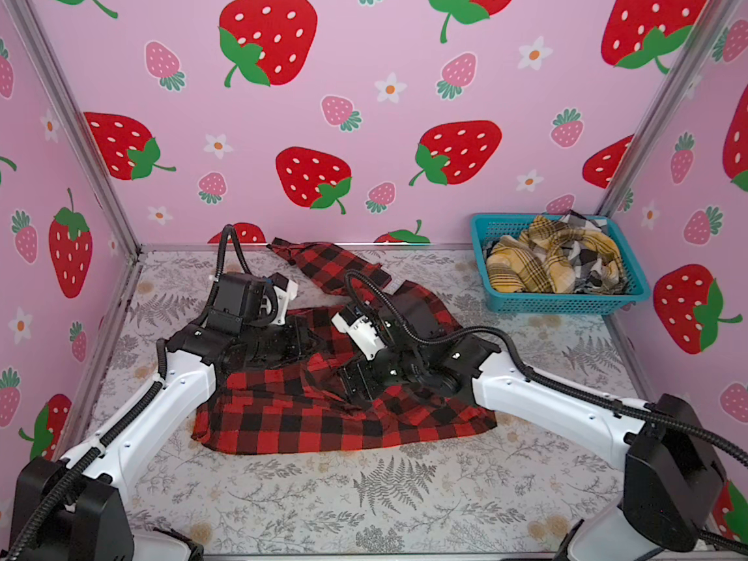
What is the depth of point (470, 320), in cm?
109.3
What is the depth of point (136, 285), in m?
1.171
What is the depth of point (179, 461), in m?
0.887
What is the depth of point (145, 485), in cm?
86.1
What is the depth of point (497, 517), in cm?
82.4
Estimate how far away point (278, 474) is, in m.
0.873
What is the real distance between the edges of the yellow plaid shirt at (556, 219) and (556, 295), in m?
0.215
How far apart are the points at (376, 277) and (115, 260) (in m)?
0.667
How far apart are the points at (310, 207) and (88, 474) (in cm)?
85.5
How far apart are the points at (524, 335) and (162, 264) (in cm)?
88.6
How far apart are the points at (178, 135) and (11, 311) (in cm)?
48.0
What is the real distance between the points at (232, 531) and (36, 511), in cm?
48.7
